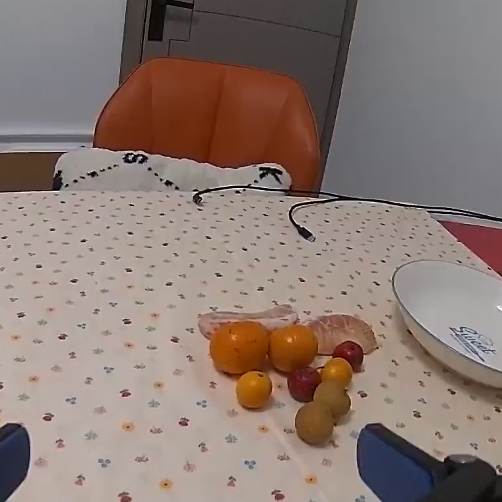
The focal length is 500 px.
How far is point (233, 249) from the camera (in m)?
0.55
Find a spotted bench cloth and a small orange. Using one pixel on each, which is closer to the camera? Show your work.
Spotted bench cloth: pixel (47, 311), depth ≈ 40.5 cm
Small orange: pixel (292, 347), depth ≈ 35.9 cm
Depths: 35.9 < 40.5
Answer: small orange
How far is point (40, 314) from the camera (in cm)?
40.1
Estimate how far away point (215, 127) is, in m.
1.04
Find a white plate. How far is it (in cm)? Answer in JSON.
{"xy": [481, 326], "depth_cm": 46.1}
